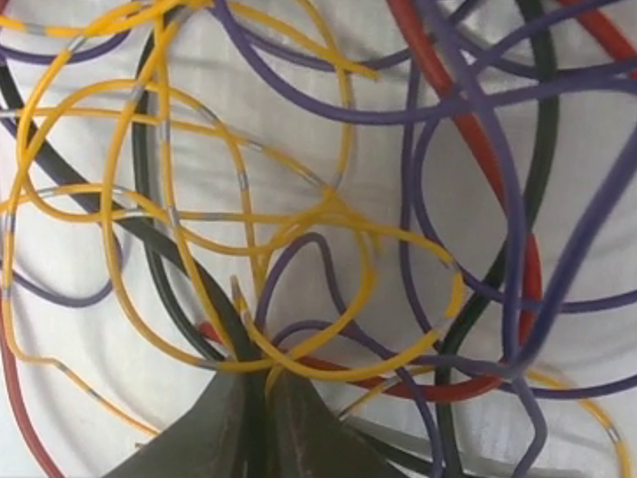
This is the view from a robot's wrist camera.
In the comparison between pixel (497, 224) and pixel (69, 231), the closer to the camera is pixel (497, 224).
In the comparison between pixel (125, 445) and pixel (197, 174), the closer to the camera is pixel (197, 174).
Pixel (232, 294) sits 154 millimeters from the camera.
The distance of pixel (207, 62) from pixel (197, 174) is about 24 millimeters.
